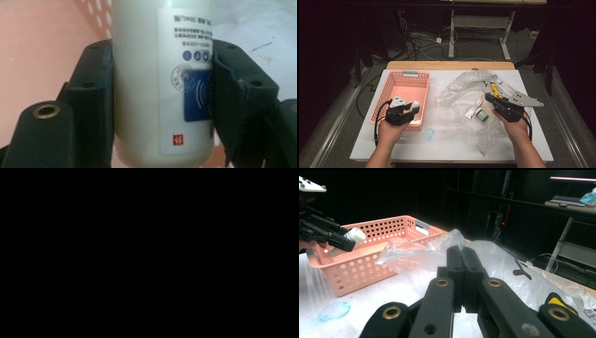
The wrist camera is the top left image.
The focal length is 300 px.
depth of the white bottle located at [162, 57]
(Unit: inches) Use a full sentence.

Seen from the camera, the white bottle located at [162, 57] lies at a depth of 3.2 in.

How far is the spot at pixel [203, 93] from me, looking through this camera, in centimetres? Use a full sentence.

The spot at pixel [203, 93] lies at roughly 9.1 cm from the camera.

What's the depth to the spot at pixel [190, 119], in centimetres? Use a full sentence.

The camera is separated from the spot at pixel [190, 119] by 8.9 cm.

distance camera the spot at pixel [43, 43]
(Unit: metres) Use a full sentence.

The spot at pixel [43, 43] lies at roughly 0.228 m from the camera.

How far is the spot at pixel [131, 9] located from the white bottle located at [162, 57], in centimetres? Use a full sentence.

A string stretched from the spot at pixel [131, 9] to the white bottle located at [162, 57] would measure 1.7 cm.

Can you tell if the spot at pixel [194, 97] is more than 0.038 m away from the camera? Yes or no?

yes

